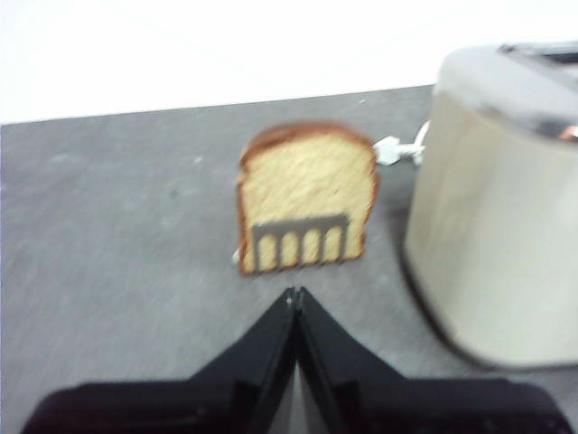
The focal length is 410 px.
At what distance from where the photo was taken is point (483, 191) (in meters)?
0.23

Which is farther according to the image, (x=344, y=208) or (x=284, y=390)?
(x=344, y=208)

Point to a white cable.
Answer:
(397, 150)

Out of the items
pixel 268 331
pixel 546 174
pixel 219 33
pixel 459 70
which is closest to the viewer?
pixel 268 331

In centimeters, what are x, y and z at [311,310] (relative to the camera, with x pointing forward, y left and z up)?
(11.2, -0.4, -2.5)

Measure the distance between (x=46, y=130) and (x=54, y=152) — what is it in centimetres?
9.0

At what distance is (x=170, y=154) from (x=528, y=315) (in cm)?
46.8

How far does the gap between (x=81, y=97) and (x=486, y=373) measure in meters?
0.68

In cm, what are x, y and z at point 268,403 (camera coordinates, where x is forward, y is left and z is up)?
(8.2, 0.5, -3.7)

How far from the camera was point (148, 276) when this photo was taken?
36.6cm

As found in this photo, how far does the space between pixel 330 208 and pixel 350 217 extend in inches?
0.85

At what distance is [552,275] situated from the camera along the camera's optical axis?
0.717ft

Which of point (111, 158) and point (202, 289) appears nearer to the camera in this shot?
point (202, 289)

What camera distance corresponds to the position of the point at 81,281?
14.26 inches

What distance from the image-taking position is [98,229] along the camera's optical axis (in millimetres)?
424

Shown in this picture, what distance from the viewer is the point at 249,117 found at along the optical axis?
66.1 cm

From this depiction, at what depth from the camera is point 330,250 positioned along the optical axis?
1.193 feet

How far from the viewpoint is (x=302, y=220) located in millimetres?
330
